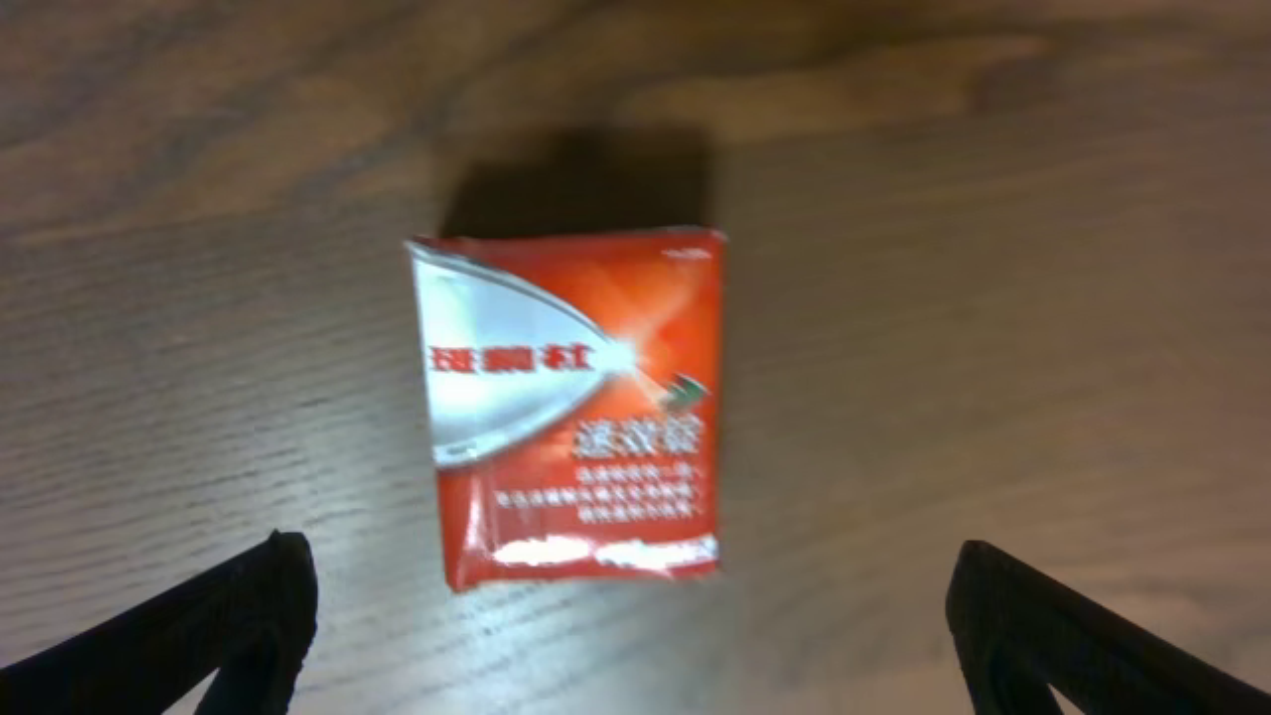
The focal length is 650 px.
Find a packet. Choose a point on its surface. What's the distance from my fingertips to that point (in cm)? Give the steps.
Where the fingertips would meet: pixel (628, 591), depth ≈ 9.5 cm
Packet: pixel (570, 318), depth ≈ 14.3 cm
Ahead = object depth - fingertip depth = 14.3 - 9.5 = 4.8 cm
Right of the fingertips ≈ -1.3 cm
Down from the fingertips ≈ -4.3 cm
Straight-line distance = √(ahead² + right² + down²) = √(4.8² + (-1.3)² + (-4.3)²) = 6.6 cm
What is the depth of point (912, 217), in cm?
18.1
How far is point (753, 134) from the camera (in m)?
0.170
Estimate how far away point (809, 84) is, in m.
0.168
